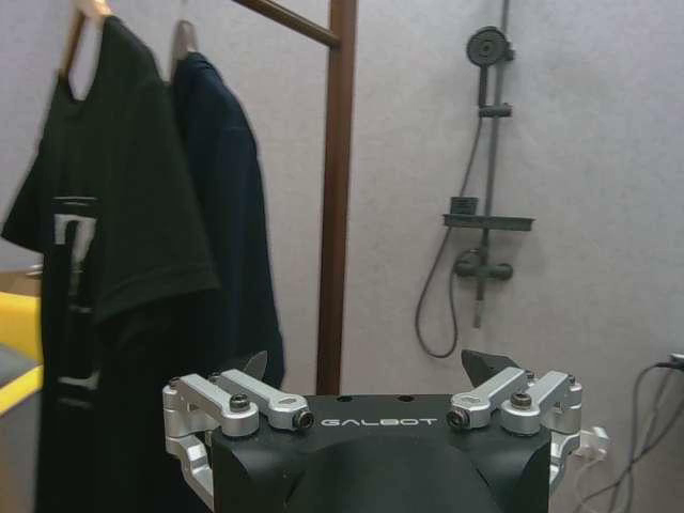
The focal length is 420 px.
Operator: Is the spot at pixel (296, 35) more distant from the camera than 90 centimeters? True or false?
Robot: True.
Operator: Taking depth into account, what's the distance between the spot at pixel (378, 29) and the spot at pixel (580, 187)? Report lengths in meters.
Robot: 0.895 meters.
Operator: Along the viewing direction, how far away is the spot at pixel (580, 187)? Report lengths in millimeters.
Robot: 1356 millimeters.
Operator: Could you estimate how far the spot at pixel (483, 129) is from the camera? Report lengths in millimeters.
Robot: 1430 millimeters.
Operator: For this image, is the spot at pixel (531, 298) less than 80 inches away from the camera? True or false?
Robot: True.
